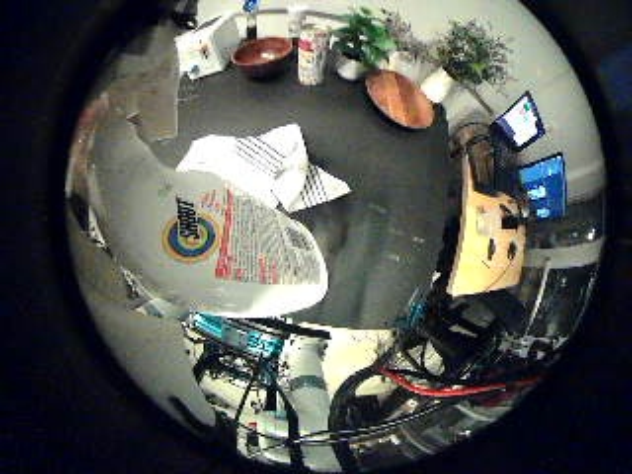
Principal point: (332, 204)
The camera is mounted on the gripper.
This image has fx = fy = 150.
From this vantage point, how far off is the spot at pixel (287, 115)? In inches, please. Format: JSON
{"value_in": 13.9}
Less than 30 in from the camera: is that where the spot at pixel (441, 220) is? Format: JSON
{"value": true}
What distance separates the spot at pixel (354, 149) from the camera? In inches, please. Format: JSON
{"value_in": 14.8}
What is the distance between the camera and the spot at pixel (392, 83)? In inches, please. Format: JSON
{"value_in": 16.1}
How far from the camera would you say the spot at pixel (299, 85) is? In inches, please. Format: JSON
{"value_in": 14.7}
